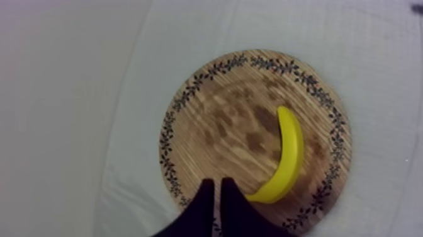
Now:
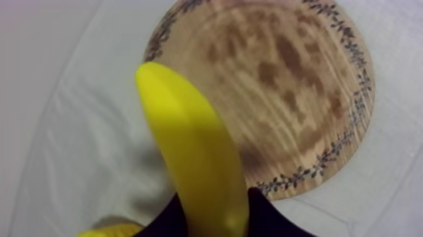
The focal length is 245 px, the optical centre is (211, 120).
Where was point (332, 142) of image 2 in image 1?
[322, 180]
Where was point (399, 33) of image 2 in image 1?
[359, 57]
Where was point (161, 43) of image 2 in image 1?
[168, 141]
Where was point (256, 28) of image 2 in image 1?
[236, 106]
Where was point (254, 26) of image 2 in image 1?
[234, 105]
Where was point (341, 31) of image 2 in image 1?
[305, 81]
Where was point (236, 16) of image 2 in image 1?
[218, 100]
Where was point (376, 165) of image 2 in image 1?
[372, 185]
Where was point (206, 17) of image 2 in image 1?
[196, 110]
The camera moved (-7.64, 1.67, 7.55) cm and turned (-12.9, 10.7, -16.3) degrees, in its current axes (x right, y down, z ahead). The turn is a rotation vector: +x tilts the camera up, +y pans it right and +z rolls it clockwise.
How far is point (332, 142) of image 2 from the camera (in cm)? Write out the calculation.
Same point in image 1: (322, 180)
Lens distortion: too large to triangulate
Depth by eye: about 28.7 cm
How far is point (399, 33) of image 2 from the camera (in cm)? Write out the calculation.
Same point in image 1: (359, 57)
Lens distortion: too large to triangulate
Depth by eye: about 26.1 cm
